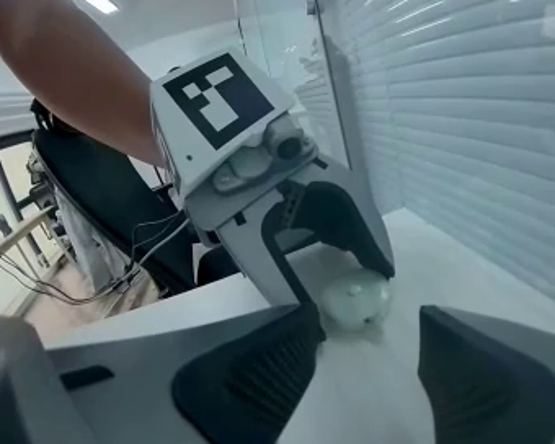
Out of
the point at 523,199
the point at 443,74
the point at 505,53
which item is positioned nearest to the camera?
the point at 505,53

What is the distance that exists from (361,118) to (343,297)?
0.374m

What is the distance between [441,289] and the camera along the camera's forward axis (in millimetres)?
162

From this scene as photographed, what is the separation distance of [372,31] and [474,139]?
9.33 inches

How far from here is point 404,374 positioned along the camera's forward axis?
0.126m

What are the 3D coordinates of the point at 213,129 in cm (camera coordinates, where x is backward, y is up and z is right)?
(-15.0, 5.5, -4.1)

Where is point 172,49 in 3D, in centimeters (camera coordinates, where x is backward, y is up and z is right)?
(-346.8, 259.3, -185.3)

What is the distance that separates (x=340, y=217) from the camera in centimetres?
20.4

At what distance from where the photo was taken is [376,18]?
26.2cm

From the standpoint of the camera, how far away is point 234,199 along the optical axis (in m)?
0.173

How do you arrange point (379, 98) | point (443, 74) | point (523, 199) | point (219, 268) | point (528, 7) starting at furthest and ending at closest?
point (219, 268), point (379, 98), point (443, 74), point (523, 199), point (528, 7)

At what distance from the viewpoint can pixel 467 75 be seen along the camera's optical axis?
0.162 metres

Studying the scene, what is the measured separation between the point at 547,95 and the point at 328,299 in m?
0.232

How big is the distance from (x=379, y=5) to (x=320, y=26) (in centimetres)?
18.4

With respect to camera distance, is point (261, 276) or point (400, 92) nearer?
point (261, 276)

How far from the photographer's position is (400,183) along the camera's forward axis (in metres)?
0.366

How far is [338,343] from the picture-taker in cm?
16.7

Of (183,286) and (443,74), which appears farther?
(183,286)

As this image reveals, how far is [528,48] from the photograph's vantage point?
0.299ft

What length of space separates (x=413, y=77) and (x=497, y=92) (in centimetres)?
12.7

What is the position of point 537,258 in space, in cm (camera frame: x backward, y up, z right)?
(-14.9, -4.7, 23.8)

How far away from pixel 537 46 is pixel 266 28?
1.248 metres

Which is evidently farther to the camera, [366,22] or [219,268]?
[219,268]
